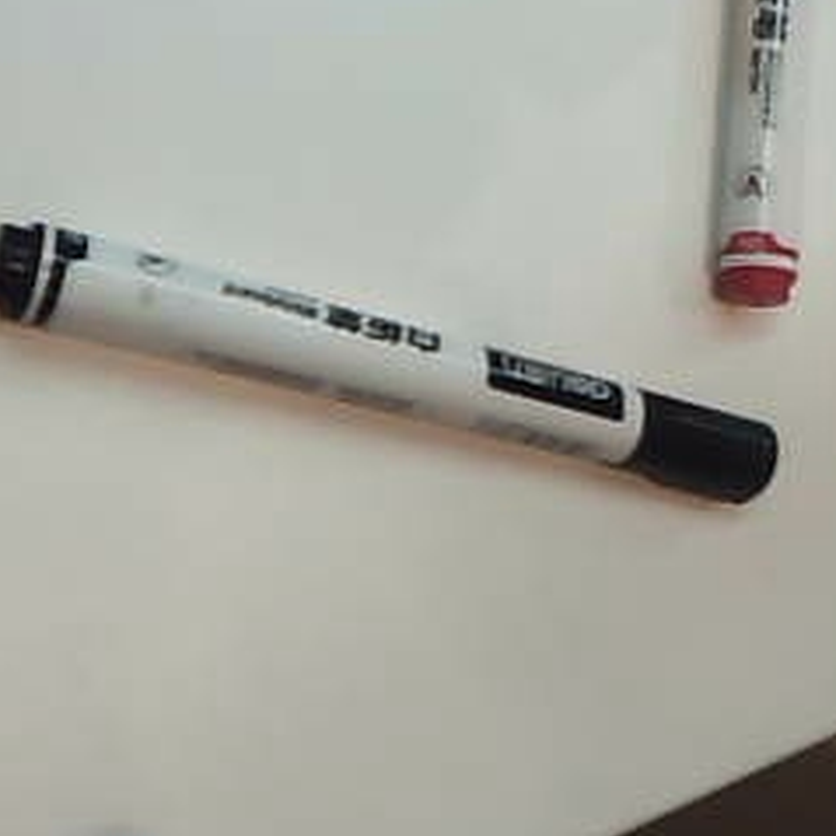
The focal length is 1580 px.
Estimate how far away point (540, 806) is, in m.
0.287
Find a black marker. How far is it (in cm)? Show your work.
Pixel: (57, 278)
Edges: (368, 403), (390, 315)
Apparent size = sqrt((390 - 368)^2 + (403 - 315)^2) = 91 px
Actual size: about 1.5 cm
Depth = focal length * actual size / apparent size = 1580 * 1.5 / 91 = 26.0 cm
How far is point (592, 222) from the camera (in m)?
0.302
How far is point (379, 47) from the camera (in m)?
0.283
